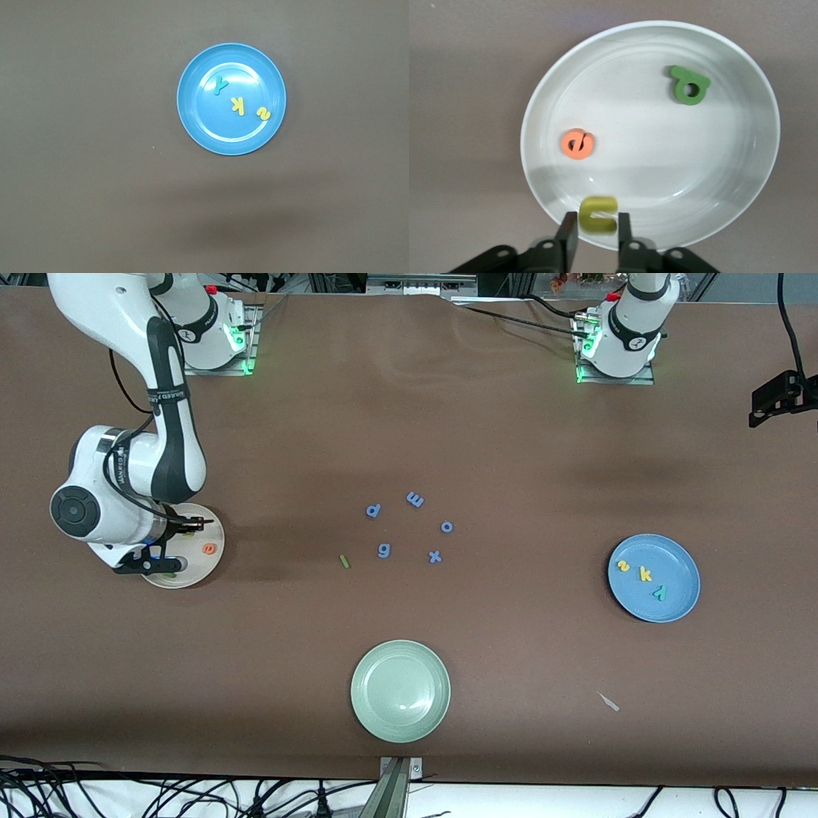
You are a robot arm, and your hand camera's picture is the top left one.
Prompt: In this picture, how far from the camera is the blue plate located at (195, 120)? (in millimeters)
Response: About 563 mm.

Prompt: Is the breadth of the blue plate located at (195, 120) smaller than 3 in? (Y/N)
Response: N.

